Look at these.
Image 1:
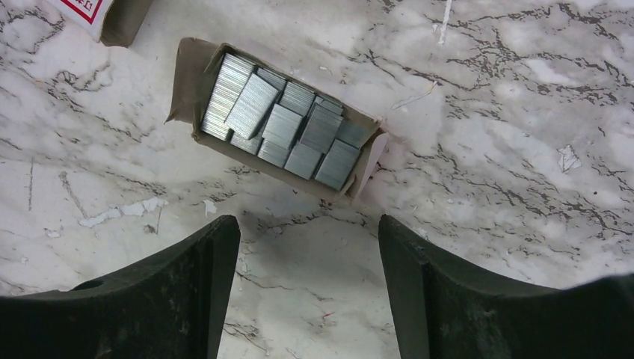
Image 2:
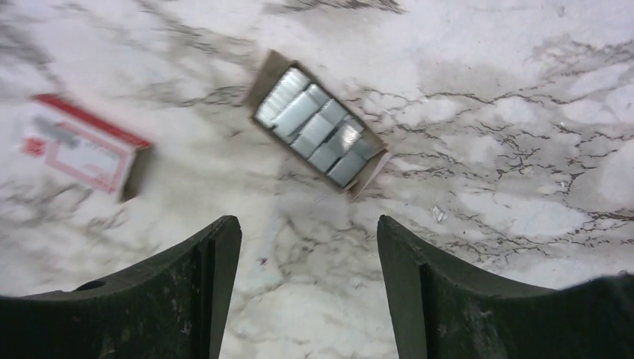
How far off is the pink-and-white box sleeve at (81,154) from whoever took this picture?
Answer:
18.5 cm.
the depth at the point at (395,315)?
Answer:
11.3 cm.
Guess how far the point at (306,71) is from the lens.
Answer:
18.1 cm.
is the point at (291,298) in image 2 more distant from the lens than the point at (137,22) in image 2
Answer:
Yes.
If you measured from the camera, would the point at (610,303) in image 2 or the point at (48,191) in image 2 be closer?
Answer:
The point at (610,303) in image 2.
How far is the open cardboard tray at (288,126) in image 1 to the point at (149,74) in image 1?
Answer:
6.6 cm.
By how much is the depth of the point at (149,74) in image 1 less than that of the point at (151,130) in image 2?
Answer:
5.5 cm.
